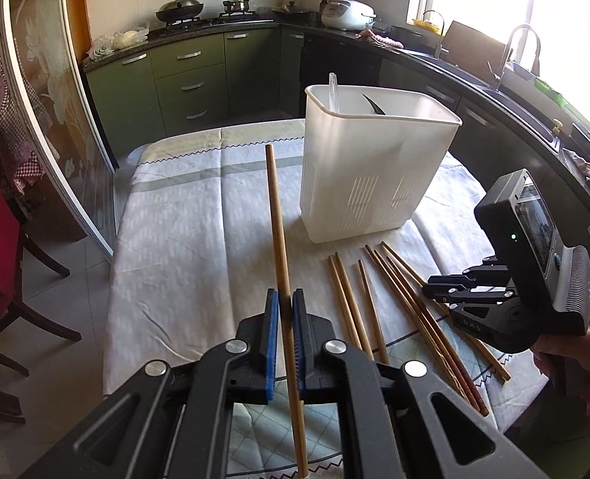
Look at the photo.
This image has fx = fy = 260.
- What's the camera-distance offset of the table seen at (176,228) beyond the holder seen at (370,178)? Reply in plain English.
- Around 7.1 centimeters deeper.
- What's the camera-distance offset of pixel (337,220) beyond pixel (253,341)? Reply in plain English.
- Around 17.1 centimeters deeper.
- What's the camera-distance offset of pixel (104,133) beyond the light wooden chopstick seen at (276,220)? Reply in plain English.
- Around 102.1 centimeters deeper.
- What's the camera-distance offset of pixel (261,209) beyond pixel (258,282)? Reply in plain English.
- Around 5.9 centimeters deeper.
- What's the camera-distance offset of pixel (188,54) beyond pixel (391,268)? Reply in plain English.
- Around 85.9 centimeters deeper.
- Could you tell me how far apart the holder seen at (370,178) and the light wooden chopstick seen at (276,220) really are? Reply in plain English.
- Close to 10.8 centimeters.
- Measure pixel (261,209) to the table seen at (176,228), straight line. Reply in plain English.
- I'd say 10.6 centimeters.
